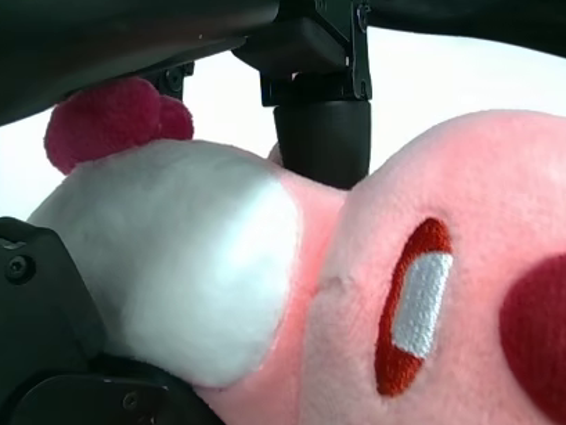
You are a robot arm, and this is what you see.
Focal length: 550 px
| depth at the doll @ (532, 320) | 2.6 inches |
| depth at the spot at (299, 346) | 3.4 inches |
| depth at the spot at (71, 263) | 3.3 inches |
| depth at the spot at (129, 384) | 3.5 inches |
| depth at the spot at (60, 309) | 3.3 inches |
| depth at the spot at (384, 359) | 3.0 inches |
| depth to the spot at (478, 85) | 14.9 inches |
